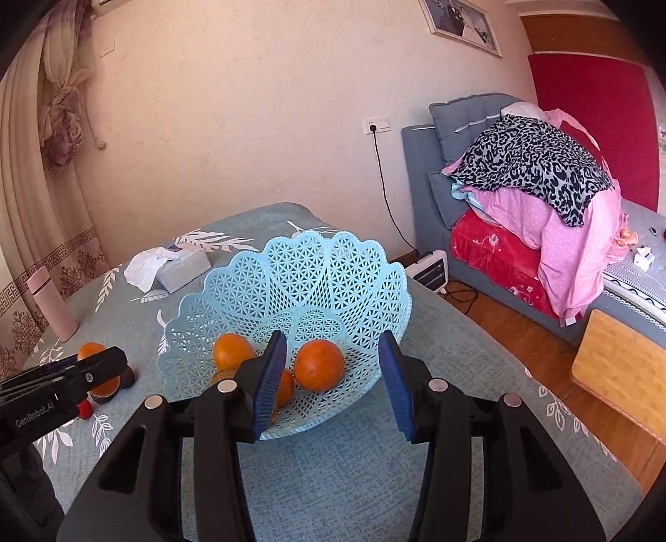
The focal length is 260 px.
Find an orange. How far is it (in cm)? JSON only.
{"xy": [320, 360], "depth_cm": 16.5}
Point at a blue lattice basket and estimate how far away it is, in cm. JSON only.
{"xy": [311, 287], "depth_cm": 27.0}
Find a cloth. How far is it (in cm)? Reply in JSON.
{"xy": [523, 153], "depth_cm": 83.5}
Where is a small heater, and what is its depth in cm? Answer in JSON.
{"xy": [431, 269], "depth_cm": 126.3}
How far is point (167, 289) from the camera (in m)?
0.364
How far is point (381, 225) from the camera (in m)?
1.477
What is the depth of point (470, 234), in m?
1.156
